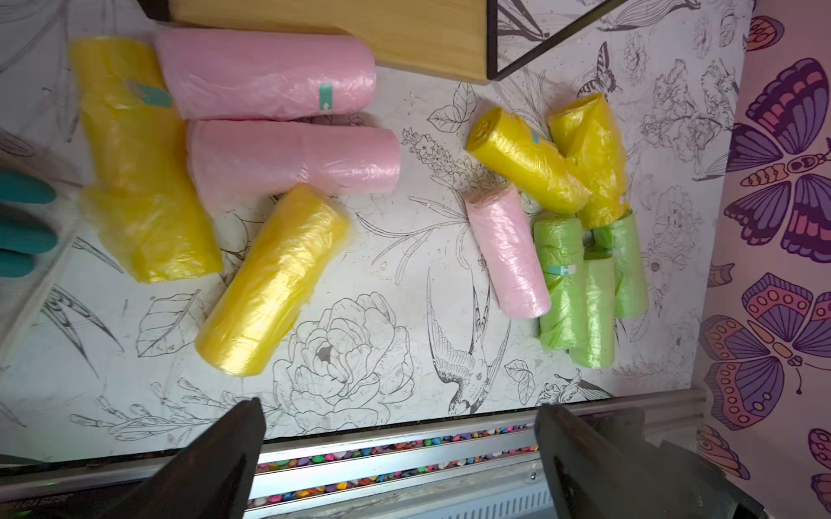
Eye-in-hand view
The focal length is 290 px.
(1) Suppose the image were accidentally flipped horizontally. Would the labelled pink roll at 235,74 then show up to the left or right of the slanted yellow roll at 584,126? Format: JSON
Solution: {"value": "right"}
(2) Suppose a radar at the camera lens pinged once. Would the echo off the slanted yellow roll at 584,126 arrive after the echo off the labelled pink roll at 235,74? Format: JSON
Solution: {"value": "yes"}
(3) If you stood behind the camera looking the way it points, which hand would be on the side of the slanted yellow roll at 584,126: left or right? Format: JSON
Solution: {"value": "right"}
